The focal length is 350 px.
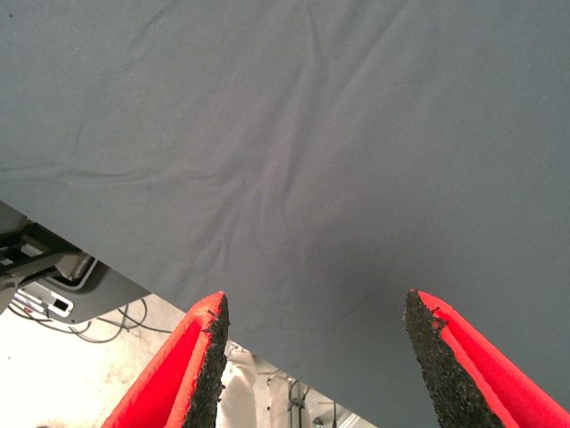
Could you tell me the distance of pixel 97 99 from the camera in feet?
0.945

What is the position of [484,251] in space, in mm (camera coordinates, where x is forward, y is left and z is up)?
(334, -193, -31)

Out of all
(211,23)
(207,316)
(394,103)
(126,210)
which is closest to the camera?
(207,316)

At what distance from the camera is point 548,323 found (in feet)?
1.174

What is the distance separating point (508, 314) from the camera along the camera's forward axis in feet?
1.161

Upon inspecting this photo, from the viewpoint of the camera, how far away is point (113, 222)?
0.321 meters

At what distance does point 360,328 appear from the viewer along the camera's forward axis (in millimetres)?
357

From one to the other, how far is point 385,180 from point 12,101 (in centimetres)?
32.9

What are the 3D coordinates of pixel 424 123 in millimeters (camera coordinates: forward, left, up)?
(298, -119, 85)

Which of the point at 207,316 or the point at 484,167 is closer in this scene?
the point at 207,316

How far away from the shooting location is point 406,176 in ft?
1.024

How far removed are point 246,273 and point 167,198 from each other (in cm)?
10.3

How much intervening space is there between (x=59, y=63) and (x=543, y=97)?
1.347 feet

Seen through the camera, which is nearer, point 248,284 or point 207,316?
point 207,316

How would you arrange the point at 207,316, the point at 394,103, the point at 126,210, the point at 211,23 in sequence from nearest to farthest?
1. the point at 207,316
2. the point at 211,23
3. the point at 394,103
4. the point at 126,210

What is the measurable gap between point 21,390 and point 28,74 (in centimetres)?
172.0

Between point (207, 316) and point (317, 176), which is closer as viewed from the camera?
point (207, 316)

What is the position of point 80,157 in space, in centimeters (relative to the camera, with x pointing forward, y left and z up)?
(30.2, 18.4, 5.6)

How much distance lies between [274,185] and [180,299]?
150 mm

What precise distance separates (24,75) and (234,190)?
0.197m

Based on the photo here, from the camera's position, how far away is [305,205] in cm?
31.9

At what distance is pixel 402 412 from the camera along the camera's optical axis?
0.387 meters

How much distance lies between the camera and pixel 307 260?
0.335m
